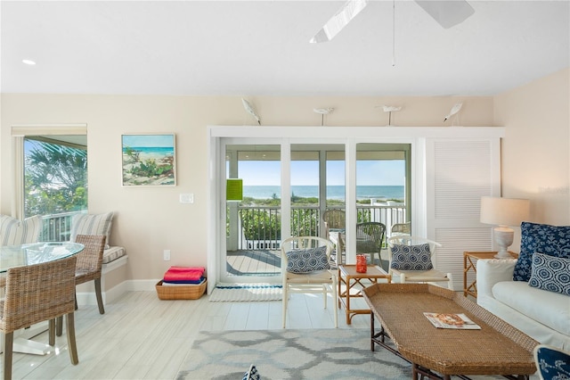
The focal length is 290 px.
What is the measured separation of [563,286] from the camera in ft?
7.25

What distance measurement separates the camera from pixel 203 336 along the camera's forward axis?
2.59 m

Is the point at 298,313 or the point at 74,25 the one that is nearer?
the point at 74,25

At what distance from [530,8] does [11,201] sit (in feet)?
18.1

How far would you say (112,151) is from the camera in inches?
146

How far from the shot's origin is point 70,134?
367cm

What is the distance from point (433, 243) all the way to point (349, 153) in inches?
57.7

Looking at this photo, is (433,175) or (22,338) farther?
(433,175)

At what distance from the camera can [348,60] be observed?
8.93ft

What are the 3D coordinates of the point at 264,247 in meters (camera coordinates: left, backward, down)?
(0.28, -4.03, 0.79)

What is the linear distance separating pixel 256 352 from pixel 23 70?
350 centimetres

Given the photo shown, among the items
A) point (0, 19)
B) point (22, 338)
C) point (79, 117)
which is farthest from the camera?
point (79, 117)

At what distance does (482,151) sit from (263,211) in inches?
115

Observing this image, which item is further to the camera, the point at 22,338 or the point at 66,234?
the point at 66,234

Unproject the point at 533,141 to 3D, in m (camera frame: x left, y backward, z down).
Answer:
(-2.76, -3.25, -0.54)

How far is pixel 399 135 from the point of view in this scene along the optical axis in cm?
373

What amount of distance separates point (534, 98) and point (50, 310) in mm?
4883

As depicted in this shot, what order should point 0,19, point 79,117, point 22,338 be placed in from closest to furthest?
point 0,19
point 22,338
point 79,117

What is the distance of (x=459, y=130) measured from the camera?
12.1 feet

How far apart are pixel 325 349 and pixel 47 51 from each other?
3.45m

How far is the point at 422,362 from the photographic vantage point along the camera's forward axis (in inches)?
58.6

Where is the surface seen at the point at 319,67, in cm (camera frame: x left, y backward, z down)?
(-34, -287, -120)

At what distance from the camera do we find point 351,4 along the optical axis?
4.54 ft
